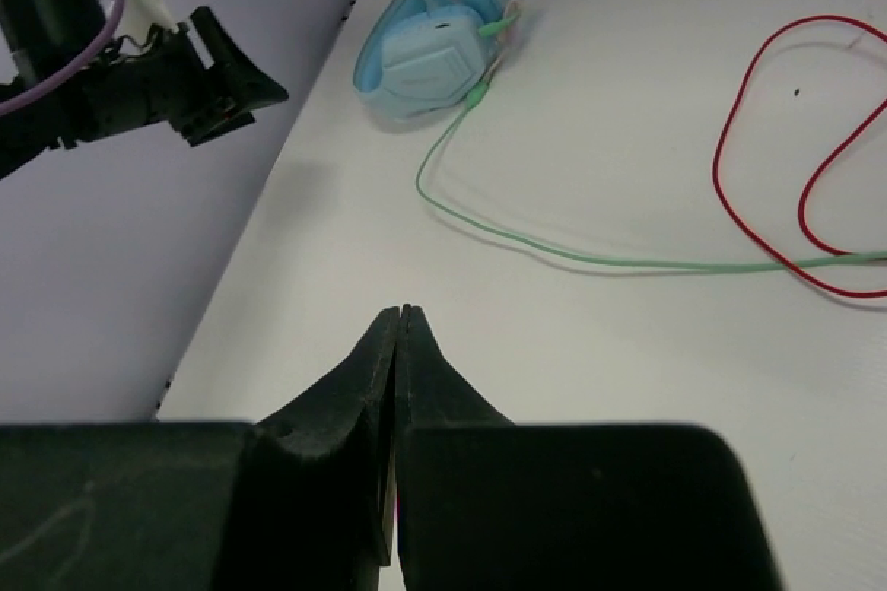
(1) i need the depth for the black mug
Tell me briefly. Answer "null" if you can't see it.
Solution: null
